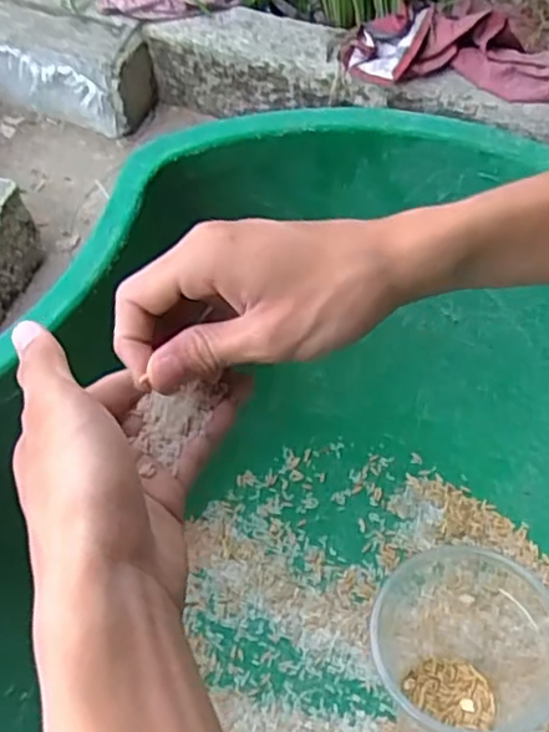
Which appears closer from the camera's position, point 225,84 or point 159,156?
point 159,156

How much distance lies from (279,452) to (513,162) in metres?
0.25

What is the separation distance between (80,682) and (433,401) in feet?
1.18

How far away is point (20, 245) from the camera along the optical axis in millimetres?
1145

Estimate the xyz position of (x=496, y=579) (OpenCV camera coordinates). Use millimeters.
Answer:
(146, 140, 469)

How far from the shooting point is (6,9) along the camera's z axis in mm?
1325

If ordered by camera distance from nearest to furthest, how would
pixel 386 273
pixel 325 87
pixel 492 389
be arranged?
1. pixel 386 273
2. pixel 492 389
3. pixel 325 87

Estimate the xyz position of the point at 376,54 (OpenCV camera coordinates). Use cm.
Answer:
(15.7, -47.8, 112.8)

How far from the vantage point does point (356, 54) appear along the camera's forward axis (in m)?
1.14

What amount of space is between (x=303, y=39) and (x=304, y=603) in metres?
1.01

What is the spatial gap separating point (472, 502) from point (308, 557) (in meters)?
0.12

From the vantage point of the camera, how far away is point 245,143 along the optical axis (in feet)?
1.36

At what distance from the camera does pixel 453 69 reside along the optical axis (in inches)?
44.17

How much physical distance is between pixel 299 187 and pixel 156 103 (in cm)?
100.4

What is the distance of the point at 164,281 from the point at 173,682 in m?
0.16

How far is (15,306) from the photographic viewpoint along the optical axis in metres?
1.18

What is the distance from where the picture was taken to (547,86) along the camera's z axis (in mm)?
1082

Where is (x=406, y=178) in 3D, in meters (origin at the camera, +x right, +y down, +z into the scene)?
(0.080, -0.114, 0.443)

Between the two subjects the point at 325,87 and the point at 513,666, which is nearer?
the point at 513,666

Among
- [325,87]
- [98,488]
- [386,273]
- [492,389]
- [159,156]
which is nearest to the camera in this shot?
[98,488]

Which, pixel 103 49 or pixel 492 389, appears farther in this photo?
pixel 103 49

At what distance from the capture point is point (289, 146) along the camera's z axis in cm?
42.7

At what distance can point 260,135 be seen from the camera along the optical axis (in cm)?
41.5
